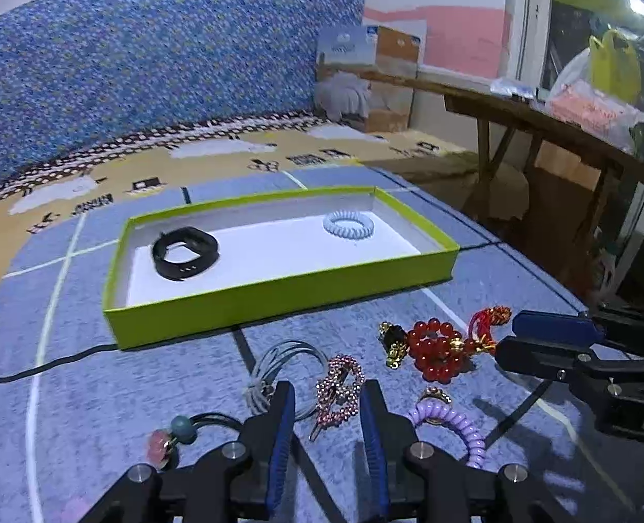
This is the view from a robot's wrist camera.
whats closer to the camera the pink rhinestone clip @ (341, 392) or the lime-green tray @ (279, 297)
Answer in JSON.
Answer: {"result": "pink rhinestone clip"}
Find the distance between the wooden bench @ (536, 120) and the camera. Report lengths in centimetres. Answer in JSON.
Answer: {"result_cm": 39.5}
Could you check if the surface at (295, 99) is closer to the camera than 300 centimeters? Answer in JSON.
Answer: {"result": true}
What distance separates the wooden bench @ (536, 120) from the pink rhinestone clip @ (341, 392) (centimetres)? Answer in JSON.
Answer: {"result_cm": 51.8}
